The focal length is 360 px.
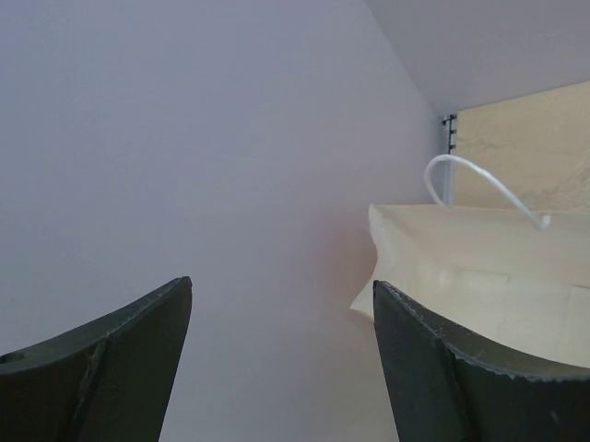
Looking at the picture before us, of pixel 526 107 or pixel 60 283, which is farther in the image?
pixel 526 107

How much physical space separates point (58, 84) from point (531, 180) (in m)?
0.563

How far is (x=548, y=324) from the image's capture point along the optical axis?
1.471 feet

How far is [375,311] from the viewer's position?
0.140m

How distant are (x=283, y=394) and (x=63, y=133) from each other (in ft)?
0.838

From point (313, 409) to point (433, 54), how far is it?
490 millimetres

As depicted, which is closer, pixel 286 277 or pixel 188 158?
pixel 188 158

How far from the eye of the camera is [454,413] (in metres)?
0.071

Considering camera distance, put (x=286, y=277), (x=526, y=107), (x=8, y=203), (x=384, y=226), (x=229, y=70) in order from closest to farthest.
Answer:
(x=8, y=203) → (x=229, y=70) → (x=286, y=277) → (x=384, y=226) → (x=526, y=107)

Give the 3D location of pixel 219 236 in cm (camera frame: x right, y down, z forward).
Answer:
(-6.0, 0.9, 26.4)

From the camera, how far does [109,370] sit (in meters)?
0.081

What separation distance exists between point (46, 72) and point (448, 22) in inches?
18.23

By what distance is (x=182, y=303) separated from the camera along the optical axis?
0.134 m

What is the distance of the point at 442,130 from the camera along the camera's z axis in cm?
64.8

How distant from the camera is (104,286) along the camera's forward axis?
20.1 centimetres

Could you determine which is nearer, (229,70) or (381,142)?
(229,70)

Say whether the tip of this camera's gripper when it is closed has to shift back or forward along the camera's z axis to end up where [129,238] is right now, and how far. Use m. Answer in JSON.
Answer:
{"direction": "forward", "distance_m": 0.065}

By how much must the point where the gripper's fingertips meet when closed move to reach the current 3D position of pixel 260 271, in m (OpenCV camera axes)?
(-0.025, 0.014, 0.146)

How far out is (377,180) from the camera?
458 mm

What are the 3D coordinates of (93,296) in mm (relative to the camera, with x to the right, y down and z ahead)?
(-114, 40, 196)

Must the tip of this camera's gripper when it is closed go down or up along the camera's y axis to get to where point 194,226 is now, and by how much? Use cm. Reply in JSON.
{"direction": "up", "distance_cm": 2.2}

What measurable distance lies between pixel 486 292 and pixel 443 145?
27.4 centimetres

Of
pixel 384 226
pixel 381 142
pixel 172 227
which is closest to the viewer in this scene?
pixel 172 227

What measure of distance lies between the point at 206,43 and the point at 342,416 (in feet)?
1.221

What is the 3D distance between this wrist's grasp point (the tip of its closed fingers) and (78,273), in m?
0.119

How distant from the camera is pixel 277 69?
319 millimetres

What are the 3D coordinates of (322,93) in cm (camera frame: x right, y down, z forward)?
(2.2, -13.5, 37.1)
